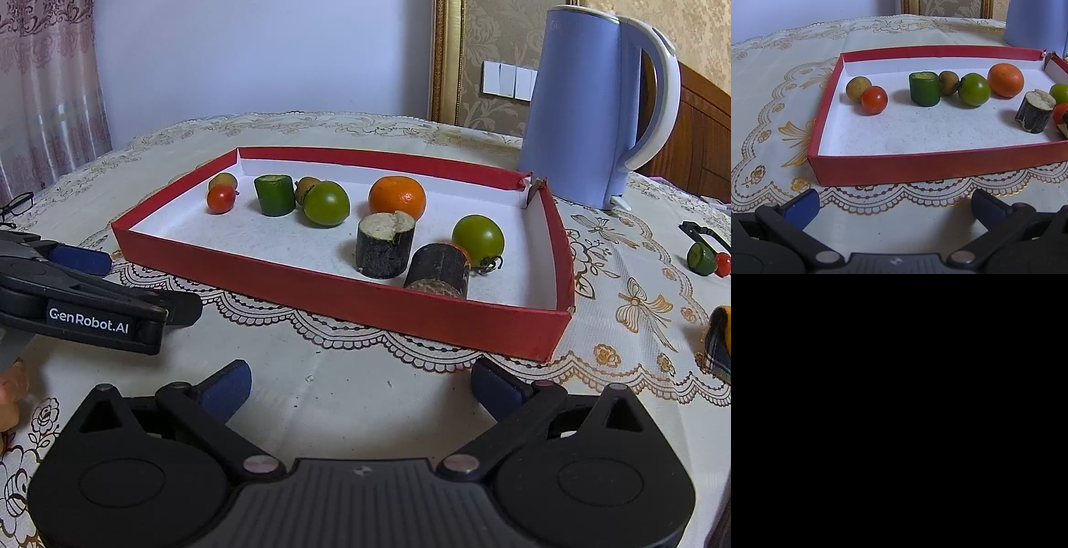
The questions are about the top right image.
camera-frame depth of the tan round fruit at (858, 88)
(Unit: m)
Approximately 0.228 metres
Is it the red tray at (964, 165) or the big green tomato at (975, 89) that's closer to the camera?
The red tray
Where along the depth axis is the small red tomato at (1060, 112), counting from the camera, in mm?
Approximately 196 millimetres
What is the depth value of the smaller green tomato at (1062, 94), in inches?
Approximately 8.2 inches
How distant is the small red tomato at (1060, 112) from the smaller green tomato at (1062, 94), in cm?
Approximately 3.1 centimetres
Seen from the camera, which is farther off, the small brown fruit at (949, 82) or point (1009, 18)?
Point (1009, 18)
